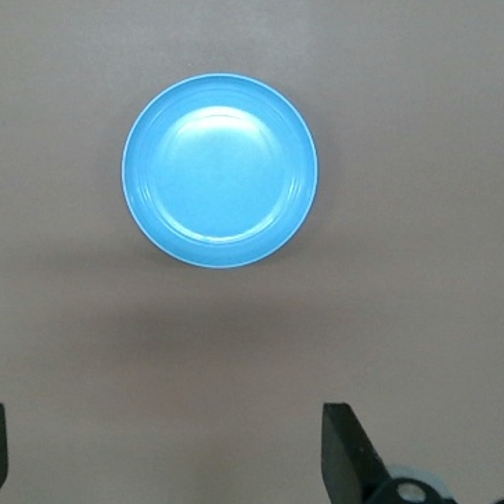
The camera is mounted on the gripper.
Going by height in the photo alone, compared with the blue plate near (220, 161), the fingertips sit lower.
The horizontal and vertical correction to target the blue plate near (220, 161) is 0.032 metres to the right and 0.080 metres up.
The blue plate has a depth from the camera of 0.559 metres.
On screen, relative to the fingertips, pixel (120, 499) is lower.
